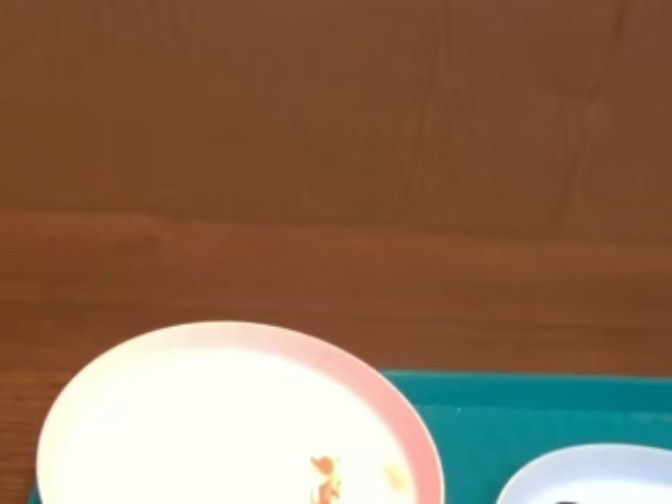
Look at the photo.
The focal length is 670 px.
[request] What distance separates point (405,415) from the camera (centimeters)? A rough figure will do.
[reply] About 34 cm.
[request] Work out which of point (391,464) and point (591,296) is closer to the camera.
[reply] Point (391,464).
[request] depth of point (127,133)
Measure in centimeters. A rough figure will do.
[reply] About 57 cm.
[request] Point (127,133) and point (154,286): distance (centimeters)? A rough figure will do.
[reply] About 17 cm.
